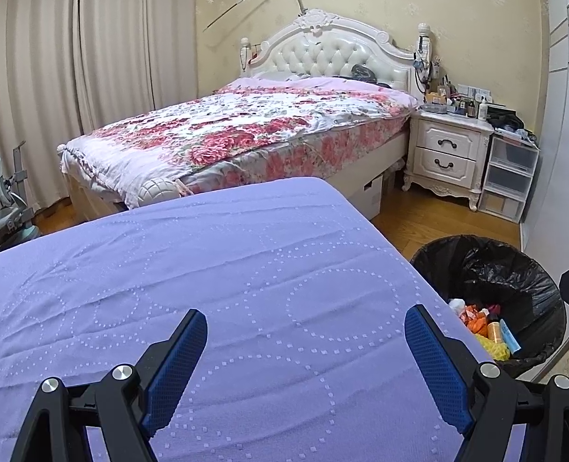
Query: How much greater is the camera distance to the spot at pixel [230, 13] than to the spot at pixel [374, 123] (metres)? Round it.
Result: about 1.3 metres
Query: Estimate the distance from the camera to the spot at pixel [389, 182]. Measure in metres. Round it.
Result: about 1.7 metres
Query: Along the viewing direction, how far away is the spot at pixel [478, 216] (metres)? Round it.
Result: about 1.5 metres
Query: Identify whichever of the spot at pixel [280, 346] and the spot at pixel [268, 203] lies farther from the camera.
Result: the spot at pixel [268, 203]
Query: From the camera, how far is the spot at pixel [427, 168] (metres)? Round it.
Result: about 1.7 metres
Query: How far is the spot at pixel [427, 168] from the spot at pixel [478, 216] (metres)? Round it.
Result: about 0.5 metres
